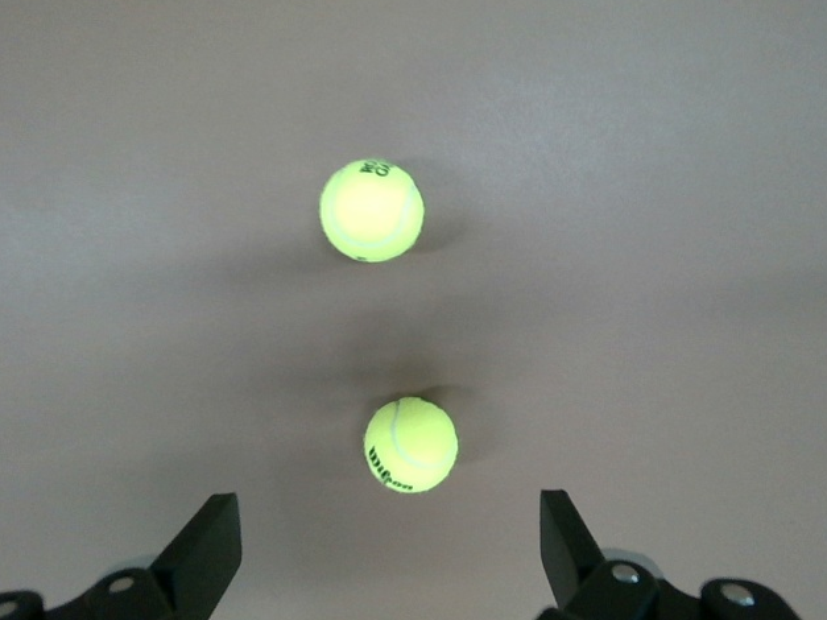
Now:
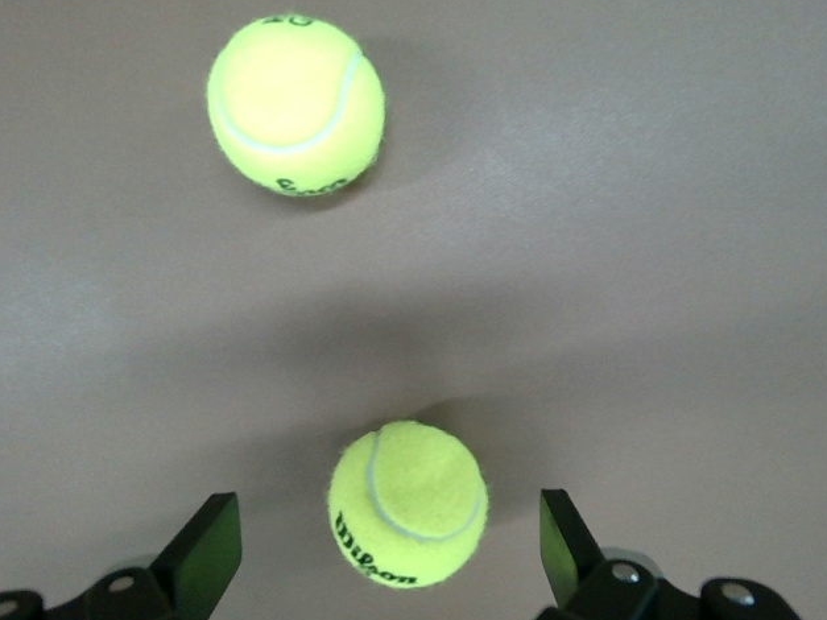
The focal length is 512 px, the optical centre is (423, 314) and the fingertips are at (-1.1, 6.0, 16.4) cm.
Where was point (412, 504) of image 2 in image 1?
[415, 447]
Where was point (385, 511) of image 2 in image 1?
[400, 449]
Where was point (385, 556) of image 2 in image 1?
[397, 473]
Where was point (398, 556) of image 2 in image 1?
[404, 474]
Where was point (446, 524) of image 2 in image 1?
[433, 460]
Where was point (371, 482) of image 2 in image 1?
[393, 432]
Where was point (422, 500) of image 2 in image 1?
[421, 445]
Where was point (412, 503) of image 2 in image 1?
[415, 446]
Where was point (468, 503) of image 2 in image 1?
[447, 449]
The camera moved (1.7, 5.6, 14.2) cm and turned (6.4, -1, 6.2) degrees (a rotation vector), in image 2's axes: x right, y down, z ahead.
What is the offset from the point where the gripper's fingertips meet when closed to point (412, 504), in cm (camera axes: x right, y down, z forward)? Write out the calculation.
In image 1: (415, 447)
Lens distortion: small
Corrected for the turn = (415, 447) rotated by (-6.4, 1, -6.2) degrees = (442, 510)
Disparity in x = 442 − 412 = 30 px
Pixels from centre = 442 − 423 = 19 px
Depth = (focal length × move right − pixels from centre × move ahead) ÷ disparity = (512 × 1.7 − 19 × 14.2) ÷ 30 = (870.4 − 269.8) ÷ 30 = 600.6 ÷ 30 = 20.0 cm
Right of the camera = (x − centre x) × depth ÷ focal length = (412 − 423) × 20.0 ÷ 512 = -0.4 cm
Down from the camera = (y − centre y) × depth ÷ focal length = (504 − 314) × 20.0 ÷ 512 = 7.4 cm
From the fingertips = (right, down, depth) − fingertips = (-0.4, 7.4, 20.0) − (-1.1, 6.0, 16.4) = (0.7, 1.4, 3.6) cm
Is that point where the fingertips would close? no
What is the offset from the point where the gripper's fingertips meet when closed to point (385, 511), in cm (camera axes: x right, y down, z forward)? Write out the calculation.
In image 1: (400, 449)
Lens distortion: small
Corrected for the turn = (400, 449) rotated by (-6.4, 1, -6.2) degrees = (427, 513)
Disparity in x = 427 − 385 = 42 px
Pixels from centre = 427 − 423 = 4 px
Depth = (focal length × move right − pixels from centre × move ahead) ÷ disparity = (512 × 1.7 − 4 × 14.2) ÷ 42 = (870.4 − 56.8) ÷ 42 = 813.6 ÷ 42 = 19.4 cm
Right of the camera = (x − centre x) × depth ÷ focal length = (385 − 423) × 19.4 ÷ 512 = -1.4 cm
Down from the camera = (y − centre y) × depth ÷ focal length = (511 − 314) × 19.4 ÷ 512 = 7.5 cm
From the fingertips = (right, down, depth) − fingertips = (-1.4, 7.5, 19.4) − (-1.1, 6.0, 16.4) = (-0.3, 1.5, 3.0) cm
Is that point where the fingertips would close? no
